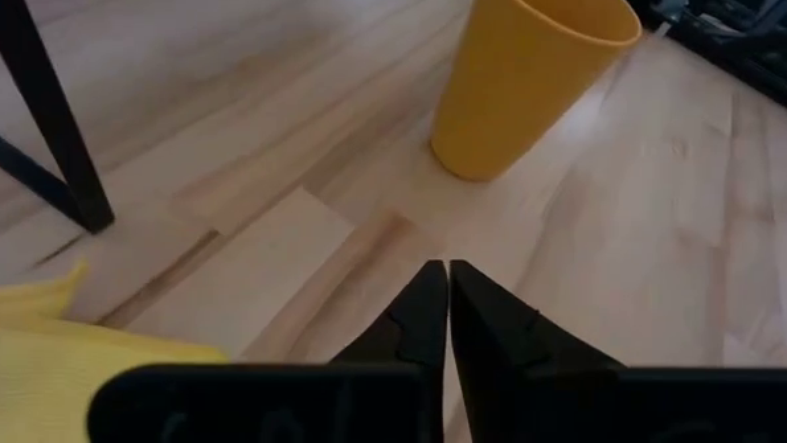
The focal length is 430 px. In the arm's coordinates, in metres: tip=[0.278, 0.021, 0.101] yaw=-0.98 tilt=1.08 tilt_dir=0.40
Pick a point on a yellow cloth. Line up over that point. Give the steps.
Yellow cloth: at (54, 357)
Spot straight below the gripper: (350, 404)
Gap right in the picture: about -0.110 m
Gap up in the picture: about -0.001 m
Picture right, in the arm's axes = (cos(yaw), sin(yaw)) = (cos(-0.98), sin(-0.98)) = (0.557, -0.830)
Picture up, in the arm's axes = (-sin(yaw), cos(yaw)) = (0.830, 0.557)
Move = gap right * picture right + gap up * picture up = -0.110 * (0.557, -0.830) + (-0.001) * (0.830, 0.557) = (-0.062, 0.091) m
Target = tip + move = (0.278, 0.021) + (-0.062, 0.091) = (0.216, 0.112) m
Distance to move = sqrt((-0.062)^2 + 0.091^2) = 0.110 m
Lined up before moving (within 0.02 m)? 0.110 >= 0.02, so no
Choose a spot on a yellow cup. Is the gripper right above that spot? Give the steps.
Yellow cup: at (554, 24)
Spot straight below the gripper: (350, 404)
Gap right in the picture: about 0.049 m
Gap up in the picture: about 0.129 m
Picture right, in the arm's axes = (cos(yaw), sin(yaw)) = (cos(-0.98), sin(-0.98)) = (0.557, -0.830)
Picture up, in the arm's axes = (-sin(yaw), cos(yaw)) = (0.830, 0.557)
Move = gap right * picture right + gap up * picture up = 0.049 * (0.557, -0.830) + 0.129 * (0.830, 0.557) = (0.134, 0.031) m
Target = tip + move = (0.278, 0.021) + (0.134, 0.031) = (0.412, 0.052) m
Distance to move = sqrt(0.134^2 + 0.031^2) = 0.138 m
Lined up (within 0.02 m)? 0.138 >= 0.02, so no
